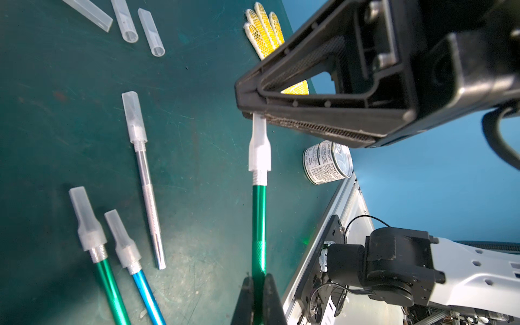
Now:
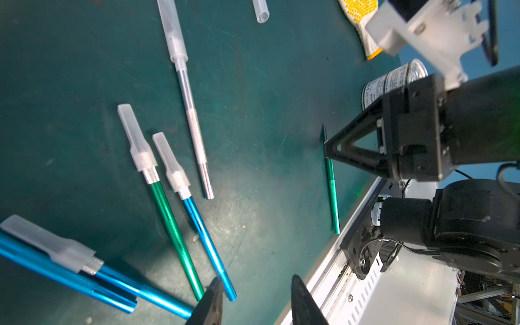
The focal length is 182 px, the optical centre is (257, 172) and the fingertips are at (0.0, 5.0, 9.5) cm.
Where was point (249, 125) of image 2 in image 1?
[204, 192]
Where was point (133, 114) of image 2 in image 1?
[86, 196]
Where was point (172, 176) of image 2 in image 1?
[122, 252]
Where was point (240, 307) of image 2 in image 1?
out of view
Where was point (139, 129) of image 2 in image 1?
[90, 209]
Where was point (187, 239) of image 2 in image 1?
[133, 317]
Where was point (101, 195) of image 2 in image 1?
[34, 283]
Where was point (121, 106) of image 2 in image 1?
[74, 189]
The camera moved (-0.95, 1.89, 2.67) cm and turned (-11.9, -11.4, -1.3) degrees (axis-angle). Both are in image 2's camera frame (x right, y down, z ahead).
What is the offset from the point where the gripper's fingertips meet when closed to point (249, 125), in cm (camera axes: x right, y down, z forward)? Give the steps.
In image 1: (204, 192)
Lens distortion: small, but non-square pixels can throw off triangulation
Estimated depth ≈ 17.3 cm
Right of the camera ≈ -0.7 cm
Down from the camera ≈ -4.1 cm
From the fingertips = (right, down, depth) − fingertips = (-0.7, -4.1, 17.3) − (0.0, 5.0, 9.5) = (-0.7, -9.1, 7.8) cm
Between the fingers? no
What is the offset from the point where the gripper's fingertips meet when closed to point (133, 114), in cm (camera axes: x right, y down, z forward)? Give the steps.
In image 1: (86, 196)
Lens distortion: small, but non-square pixels can throw off triangulation
Estimated depth ≈ 11.8 cm
Right of the camera ≈ -8.0 cm
Down from the camera ≈ -3.5 cm
From the fingertips = (right, down, depth) − fingertips = (-8.0, -3.5, 11.8) − (0.0, 5.0, 9.5) = (-8.0, -8.5, 2.3) cm
Between the fingers? no
